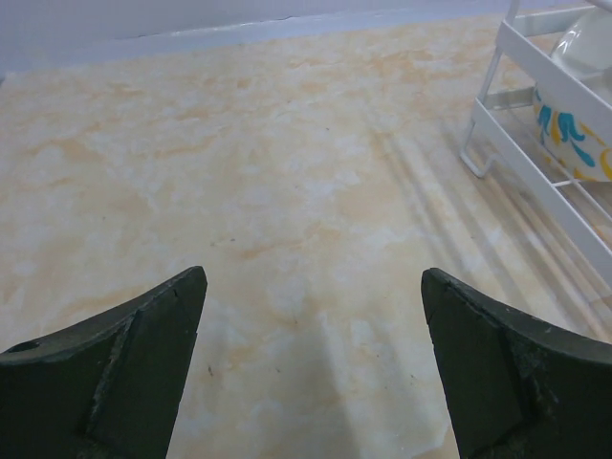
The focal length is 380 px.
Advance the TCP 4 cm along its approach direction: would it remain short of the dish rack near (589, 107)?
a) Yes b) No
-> a
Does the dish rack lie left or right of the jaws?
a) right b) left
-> a
